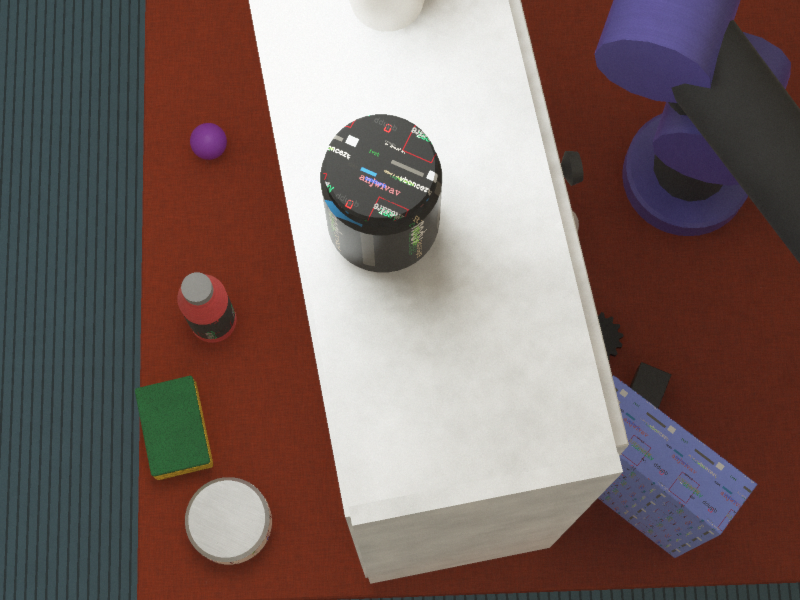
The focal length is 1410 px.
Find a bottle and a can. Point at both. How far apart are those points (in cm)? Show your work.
Bottle: at (206, 307), depth ≈ 140.1 cm
Can: at (228, 520), depth ≈ 141.3 cm
Offset in the image plane ≈ 21.4 cm
Depth offset = 141.3 - 140.1 = 1.2 cm
Straight-line distance = √(offset in the image plane² + depth offset²) = √(21.4² + 1.2²) = 21.4 cm
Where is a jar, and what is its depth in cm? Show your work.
Position in the image: (381, 192)
Edges: (322, 193), (441, 193)
Size in pixels = 441 - 322 = 119 px
Real size ≈ 7.7 cm
Depth = focal length × real size / size in pixels = 1410 × 7.7 / 119 = 91.2 cm
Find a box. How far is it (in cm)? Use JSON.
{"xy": [671, 480], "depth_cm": 123.9}
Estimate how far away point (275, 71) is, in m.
1.036
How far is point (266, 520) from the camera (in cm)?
141.5
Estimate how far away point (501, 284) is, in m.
0.991
